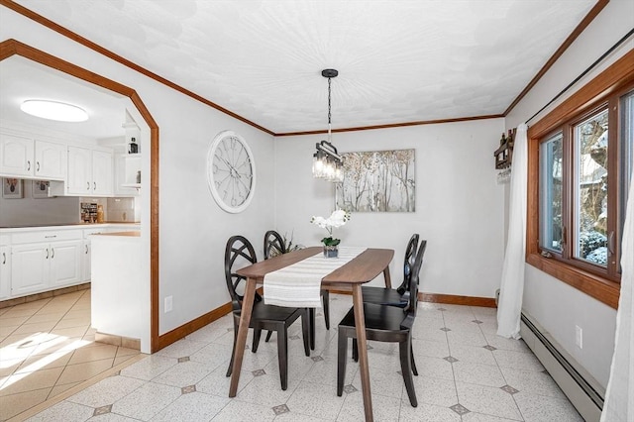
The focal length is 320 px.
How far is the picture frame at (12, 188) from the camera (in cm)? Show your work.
Edges: (12, 178), (12, 198)
True size: about 29.0 cm
Size in pixels = 198 - 178 = 20 px
Distance = focal length * true size / size in pixels = 320 * 29.0 / 20 = 464.0 cm
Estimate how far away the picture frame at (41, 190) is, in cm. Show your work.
Edges: (41, 180), (41, 198)
True size: about 27.1 cm
Size in pixels = 198 - 180 = 18 px
Distance = focal length * true size / size in pixels = 320 * 27.1 / 18 = 481.8 cm
